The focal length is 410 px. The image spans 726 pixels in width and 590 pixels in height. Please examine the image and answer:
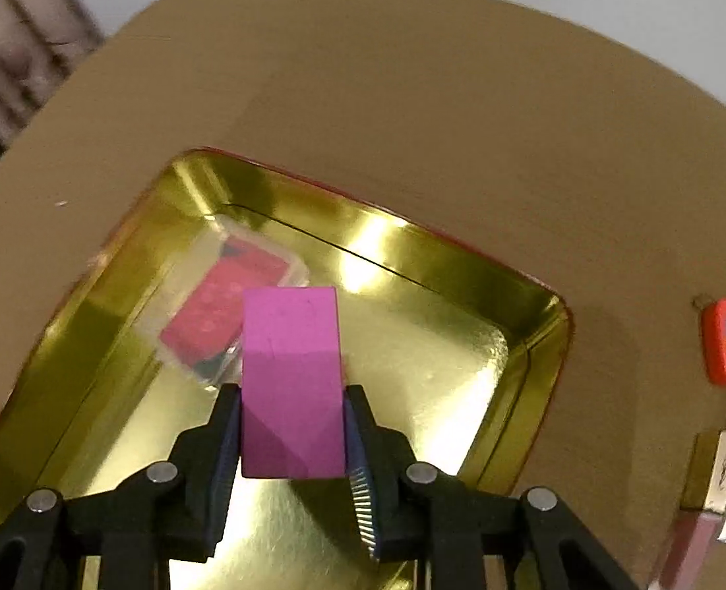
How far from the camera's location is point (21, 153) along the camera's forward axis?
0.879 feet

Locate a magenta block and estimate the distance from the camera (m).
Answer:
[291,379], 0.121 m

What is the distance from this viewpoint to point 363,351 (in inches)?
7.62

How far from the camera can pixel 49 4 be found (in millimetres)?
392

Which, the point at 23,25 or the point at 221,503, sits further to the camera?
the point at 23,25

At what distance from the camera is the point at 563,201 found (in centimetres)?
23.5

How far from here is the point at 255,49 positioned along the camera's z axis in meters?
0.296

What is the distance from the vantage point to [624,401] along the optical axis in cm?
18.7

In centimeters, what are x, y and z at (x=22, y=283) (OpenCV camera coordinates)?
(-24.3, -0.7, 21.7)

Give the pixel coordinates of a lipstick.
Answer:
[694, 524]

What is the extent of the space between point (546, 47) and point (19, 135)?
0.521m

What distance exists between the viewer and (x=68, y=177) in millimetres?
251

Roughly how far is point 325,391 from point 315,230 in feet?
0.357

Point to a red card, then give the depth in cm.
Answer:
[225, 320], 18.5 cm

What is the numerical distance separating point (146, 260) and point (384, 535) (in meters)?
0.178

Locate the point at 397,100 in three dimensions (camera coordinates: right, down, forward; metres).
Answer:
(0.029, -0.138, 0.267)

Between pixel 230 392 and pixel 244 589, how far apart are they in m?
0.120

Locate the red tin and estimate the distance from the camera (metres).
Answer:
[529,339], 0.193 metres

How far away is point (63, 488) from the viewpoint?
15.9 cm

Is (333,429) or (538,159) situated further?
(538,159)

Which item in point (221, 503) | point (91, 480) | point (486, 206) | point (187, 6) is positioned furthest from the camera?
point (187, 6)
